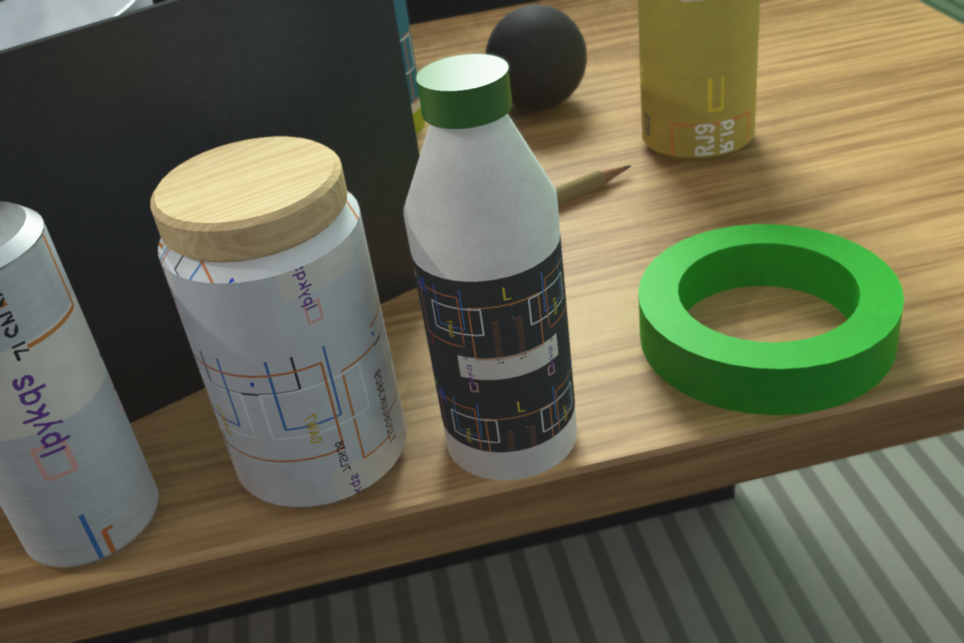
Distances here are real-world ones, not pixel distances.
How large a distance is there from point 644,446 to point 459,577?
1.085m

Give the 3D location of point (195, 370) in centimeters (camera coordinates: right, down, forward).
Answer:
(-13.1, 2.3, 46.2)

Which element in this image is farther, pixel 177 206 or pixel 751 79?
pixel 751 79

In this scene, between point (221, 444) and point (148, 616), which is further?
point (221, 444)

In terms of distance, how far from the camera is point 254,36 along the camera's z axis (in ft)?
1.348

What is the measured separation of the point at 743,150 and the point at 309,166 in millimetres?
330

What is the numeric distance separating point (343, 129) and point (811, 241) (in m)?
0.219

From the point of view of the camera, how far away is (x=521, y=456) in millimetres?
389

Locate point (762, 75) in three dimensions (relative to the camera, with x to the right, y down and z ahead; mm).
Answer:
(188, -165, 678)

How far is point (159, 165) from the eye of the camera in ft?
1.348

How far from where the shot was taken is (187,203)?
0.336 metres

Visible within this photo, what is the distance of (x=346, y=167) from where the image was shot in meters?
0.462

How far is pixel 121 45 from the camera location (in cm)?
38.2

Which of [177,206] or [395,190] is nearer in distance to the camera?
[177,206]

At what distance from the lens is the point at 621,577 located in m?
1.403

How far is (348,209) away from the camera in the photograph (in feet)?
1.163

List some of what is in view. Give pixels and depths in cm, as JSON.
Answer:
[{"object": "jar", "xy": [282, 317], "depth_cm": 33.9}, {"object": "ball", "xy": [539, 55], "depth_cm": 63.0}]

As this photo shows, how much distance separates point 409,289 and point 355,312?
0.517ft
